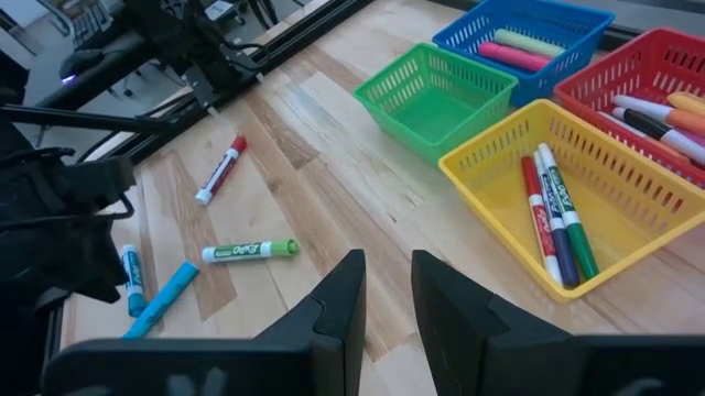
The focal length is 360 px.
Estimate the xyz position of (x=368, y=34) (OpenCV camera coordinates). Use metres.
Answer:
(0.026, -0.290, 0.620)

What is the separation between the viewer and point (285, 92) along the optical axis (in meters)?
0.603

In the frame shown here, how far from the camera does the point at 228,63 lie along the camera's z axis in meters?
0.644

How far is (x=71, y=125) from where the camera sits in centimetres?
55.8

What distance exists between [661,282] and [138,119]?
2.383ft

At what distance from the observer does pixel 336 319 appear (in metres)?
0.065

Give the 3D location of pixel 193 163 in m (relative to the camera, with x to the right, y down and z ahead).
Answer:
(-0.260, -0.061, 0.576)

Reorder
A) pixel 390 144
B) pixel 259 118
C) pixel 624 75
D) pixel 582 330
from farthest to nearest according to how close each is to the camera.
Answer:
pixel 259 118, pixel 390 144, pixel 624 75, pixel 582 330

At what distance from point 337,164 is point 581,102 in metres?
0.264

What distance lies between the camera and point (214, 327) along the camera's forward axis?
14.50 inches

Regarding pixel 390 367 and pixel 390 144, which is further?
pixel 390 144

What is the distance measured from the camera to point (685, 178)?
251 millimetres

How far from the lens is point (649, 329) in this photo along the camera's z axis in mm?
237

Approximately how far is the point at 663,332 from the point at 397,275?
19.1 centimetres

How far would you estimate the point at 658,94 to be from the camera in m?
0.332

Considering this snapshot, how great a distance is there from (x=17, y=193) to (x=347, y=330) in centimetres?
36.5

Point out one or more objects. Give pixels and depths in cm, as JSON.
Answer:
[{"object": "yellow bin", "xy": [617, 215], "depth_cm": 28.5}, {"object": "green-capped marker", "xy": [250, 252], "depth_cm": 39.1}, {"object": "red-capped marker", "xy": [220, 168], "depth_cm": 51.0}, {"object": "green bin", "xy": [434, 101], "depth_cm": 44.9}]

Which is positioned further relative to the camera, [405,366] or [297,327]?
[405,366]
